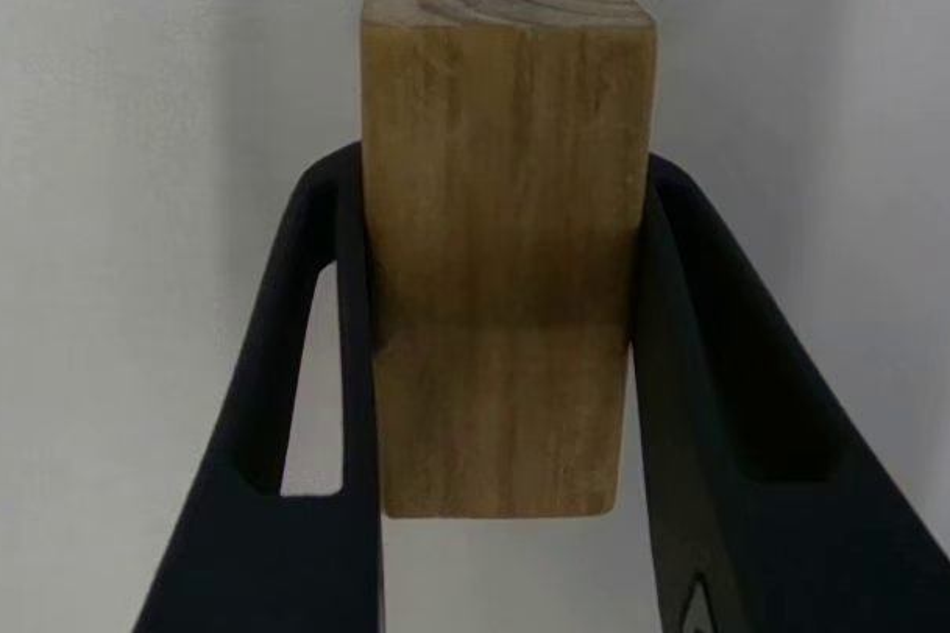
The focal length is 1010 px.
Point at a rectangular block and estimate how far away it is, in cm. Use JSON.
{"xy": [507, 55], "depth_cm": 9.8}
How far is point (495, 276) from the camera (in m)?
0.108
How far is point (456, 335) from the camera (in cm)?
11.1
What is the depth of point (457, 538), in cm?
16.2
